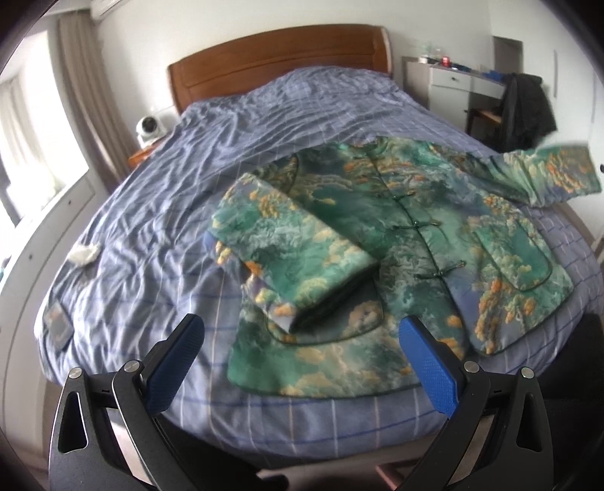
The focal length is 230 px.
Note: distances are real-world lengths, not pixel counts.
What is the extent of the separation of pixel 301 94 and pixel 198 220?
4.012ft

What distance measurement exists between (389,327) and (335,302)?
0.236 ft

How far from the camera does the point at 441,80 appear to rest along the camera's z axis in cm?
118.4

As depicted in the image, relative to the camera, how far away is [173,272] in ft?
1.270

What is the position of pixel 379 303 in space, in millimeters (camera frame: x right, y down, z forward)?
(95, 65, 268)

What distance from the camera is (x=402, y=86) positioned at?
1.648 m

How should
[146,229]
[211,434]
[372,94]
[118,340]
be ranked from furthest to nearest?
1. [372,94]
2. [146,229]
3. [118,340]
4. [211,434]

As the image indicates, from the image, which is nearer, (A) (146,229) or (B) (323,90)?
(A) (146,229)

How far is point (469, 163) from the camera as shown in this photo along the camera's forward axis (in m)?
0.465

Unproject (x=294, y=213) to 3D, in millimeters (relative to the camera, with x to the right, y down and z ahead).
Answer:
(-10, -59, 376)

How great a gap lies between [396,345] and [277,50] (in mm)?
2005

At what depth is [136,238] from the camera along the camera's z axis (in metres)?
0.493

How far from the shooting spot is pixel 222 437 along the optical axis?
0.697 feet

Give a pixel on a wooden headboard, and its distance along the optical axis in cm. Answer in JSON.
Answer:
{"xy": [279, 57], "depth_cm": 135.6}

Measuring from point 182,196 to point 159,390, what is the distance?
22.31 inches

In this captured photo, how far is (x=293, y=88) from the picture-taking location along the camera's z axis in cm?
126.8

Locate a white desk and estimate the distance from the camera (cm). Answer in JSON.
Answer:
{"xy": [453, 83], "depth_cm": 117.7}

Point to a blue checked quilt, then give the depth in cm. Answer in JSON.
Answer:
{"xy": [226, 151], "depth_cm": 77.3}

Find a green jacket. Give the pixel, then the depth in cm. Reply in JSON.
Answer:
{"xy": [415, 234], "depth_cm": 33.2}

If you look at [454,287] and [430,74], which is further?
[430,74]

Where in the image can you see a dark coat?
[524, 110]

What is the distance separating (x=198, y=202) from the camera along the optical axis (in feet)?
1.719

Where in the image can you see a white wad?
(82, 251)
